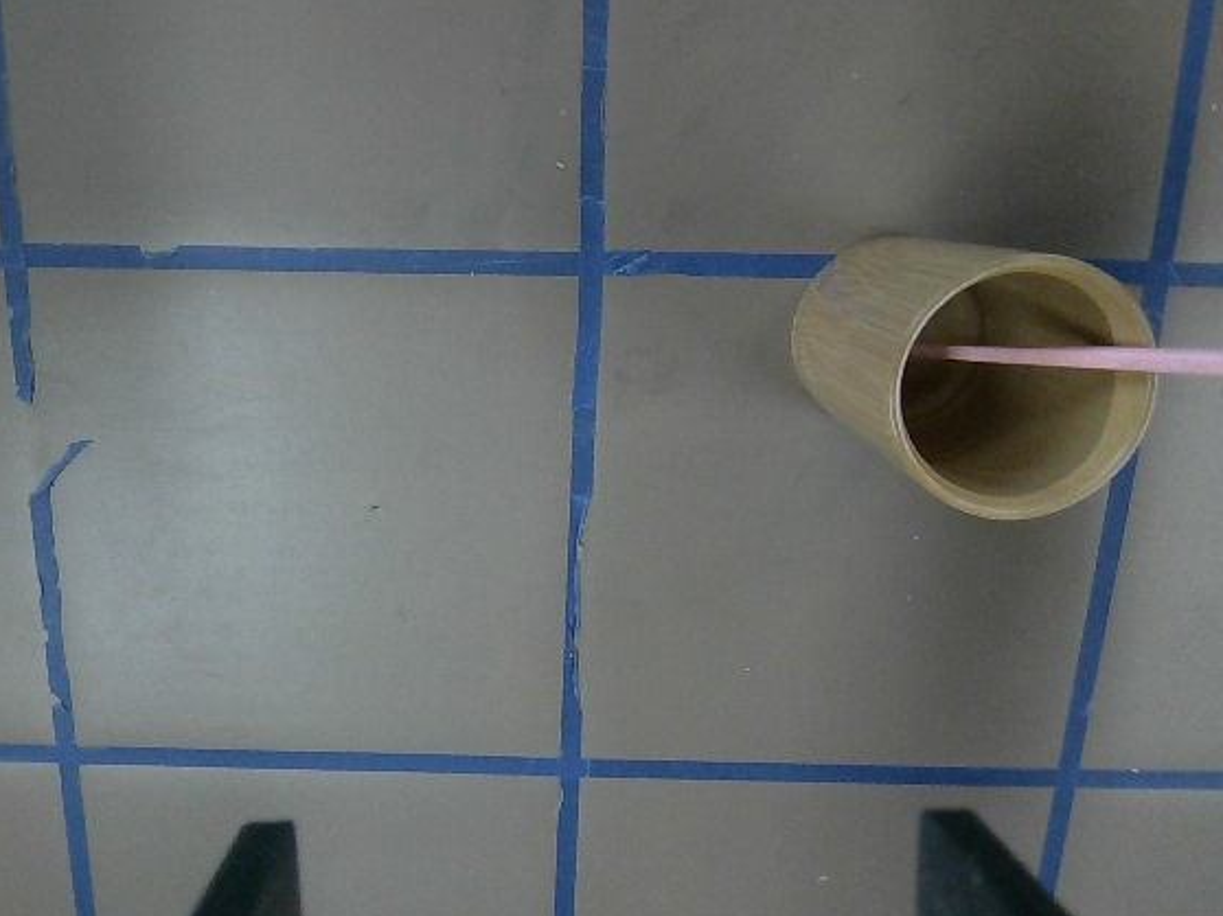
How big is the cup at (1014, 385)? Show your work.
Real size ≈ 13.6 cm
Edge pixels: (793, 357), (1152, 403)
Size in the image = sqrt((1152 - 793)^2 + (403 - 357)^2) = 362 px
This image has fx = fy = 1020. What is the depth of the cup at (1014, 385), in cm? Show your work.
Distance = focal length * real size / size in the image = 1020 * 13.6 / 362 = 38.3 cm
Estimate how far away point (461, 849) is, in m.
0.506
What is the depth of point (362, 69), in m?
0.410
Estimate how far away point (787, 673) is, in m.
0.476
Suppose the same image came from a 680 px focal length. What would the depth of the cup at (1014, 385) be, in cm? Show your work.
Distance = focal length * real size / size in the image = 680 * 13.6 / 362 = 25.5 cm
